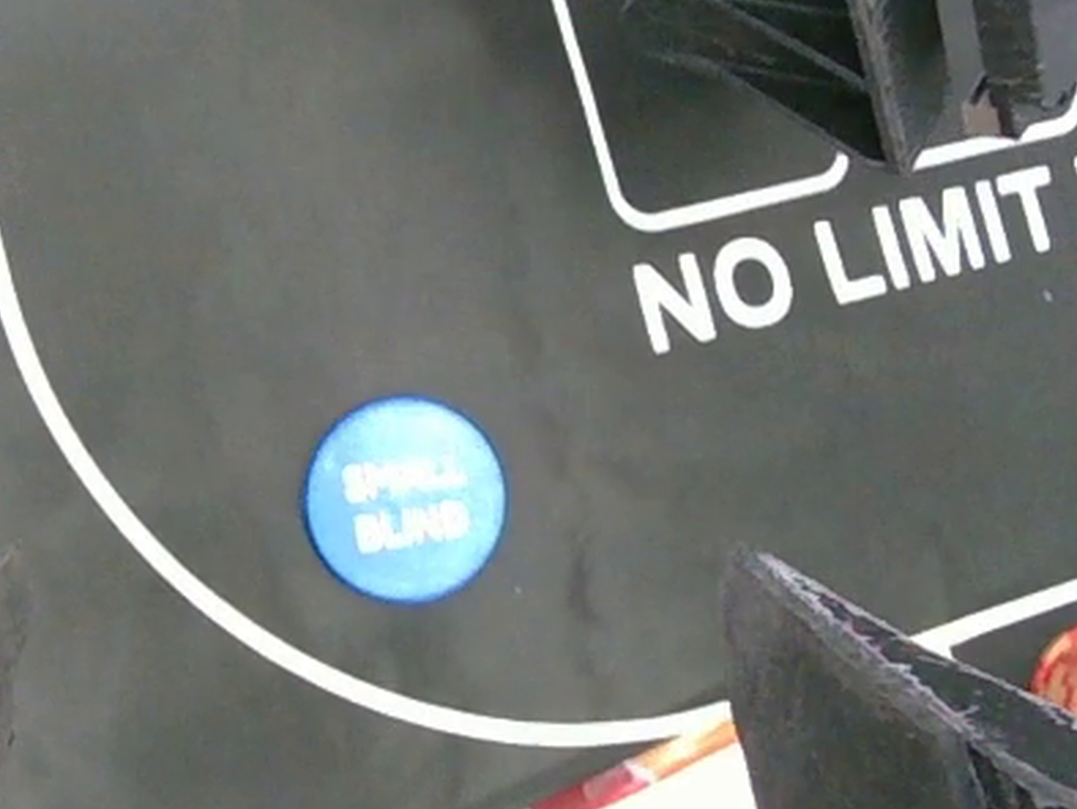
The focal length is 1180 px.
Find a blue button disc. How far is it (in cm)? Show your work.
Position in the image: (405, 482)
Opposite edges: (404, 397), (404, 602)
Span in the image = 602 - 397 = 205 px
Actual span ≈ 4.9 cm
Distance = focal length * actual span / span in the image = 1180 * 4.9 / 205 = 28.2 cm
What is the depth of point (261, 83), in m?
0.290
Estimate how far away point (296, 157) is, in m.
0.290
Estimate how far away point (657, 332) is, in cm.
30.4
